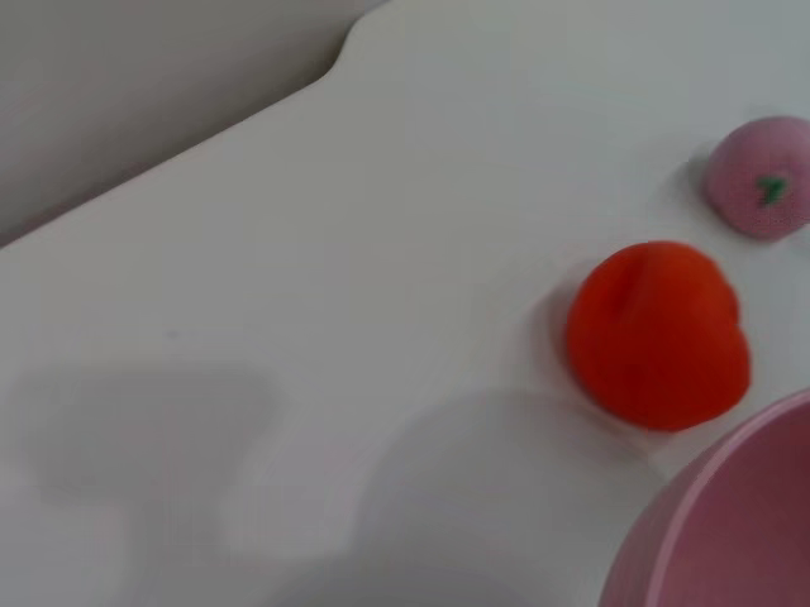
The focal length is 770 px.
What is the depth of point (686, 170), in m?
0.433
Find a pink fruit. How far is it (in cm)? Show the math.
Position in the image: (757, 171)
Endpoints: (757, 120), (757, 237)
Span in the image = 237 − 120 = 117 px
Physical span ≈ 6.0 cm
Depth = focal length × physical span / span in the image = 770 × 6.0 / 117 = 39.5 cm
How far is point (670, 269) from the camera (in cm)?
33.0
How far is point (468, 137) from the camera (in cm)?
41.7
